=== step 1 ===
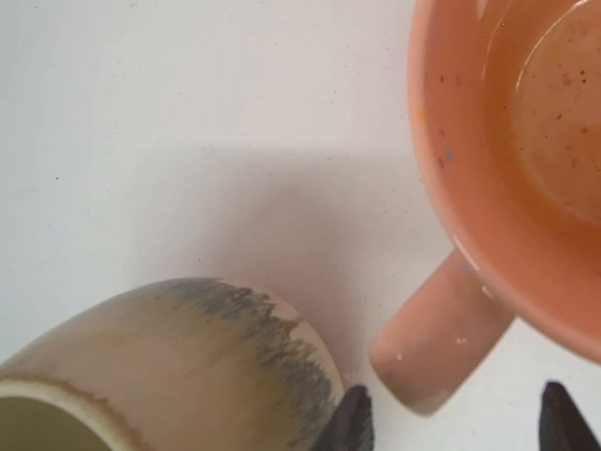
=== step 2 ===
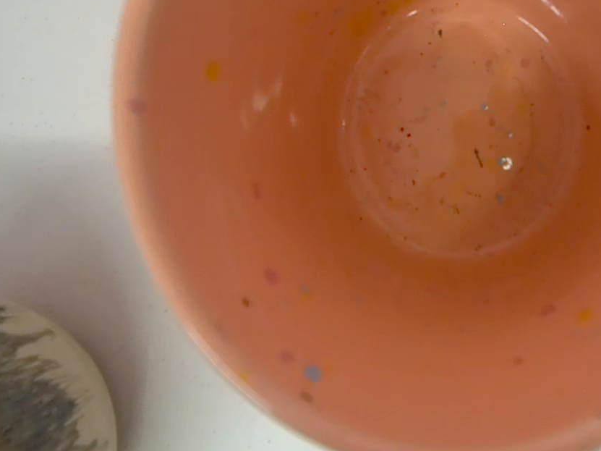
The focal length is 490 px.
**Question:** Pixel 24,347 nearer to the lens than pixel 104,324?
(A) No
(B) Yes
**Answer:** B

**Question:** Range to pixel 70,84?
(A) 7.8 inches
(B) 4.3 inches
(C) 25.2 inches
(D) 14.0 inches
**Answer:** A

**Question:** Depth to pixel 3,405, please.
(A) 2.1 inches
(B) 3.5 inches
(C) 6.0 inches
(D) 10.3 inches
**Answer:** C

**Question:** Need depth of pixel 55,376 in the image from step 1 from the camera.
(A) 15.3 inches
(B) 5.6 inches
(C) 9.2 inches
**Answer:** B

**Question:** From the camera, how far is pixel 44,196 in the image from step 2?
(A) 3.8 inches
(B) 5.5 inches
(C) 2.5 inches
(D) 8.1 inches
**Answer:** D

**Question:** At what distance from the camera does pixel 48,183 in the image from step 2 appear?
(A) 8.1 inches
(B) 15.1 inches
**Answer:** A

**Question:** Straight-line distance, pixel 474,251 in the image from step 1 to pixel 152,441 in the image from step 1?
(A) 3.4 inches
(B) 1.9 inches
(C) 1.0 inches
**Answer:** A

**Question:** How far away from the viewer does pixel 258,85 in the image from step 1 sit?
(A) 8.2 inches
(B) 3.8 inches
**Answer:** A

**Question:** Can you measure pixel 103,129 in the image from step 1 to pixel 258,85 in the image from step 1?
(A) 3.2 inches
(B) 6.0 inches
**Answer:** A

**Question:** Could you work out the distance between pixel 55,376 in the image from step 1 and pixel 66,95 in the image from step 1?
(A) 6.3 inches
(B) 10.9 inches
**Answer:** A

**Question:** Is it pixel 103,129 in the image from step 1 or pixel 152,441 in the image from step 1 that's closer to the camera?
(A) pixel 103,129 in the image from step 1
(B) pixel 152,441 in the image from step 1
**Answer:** B

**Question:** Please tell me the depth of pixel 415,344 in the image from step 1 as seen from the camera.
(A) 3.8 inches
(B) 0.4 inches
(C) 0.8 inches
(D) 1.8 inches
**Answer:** A

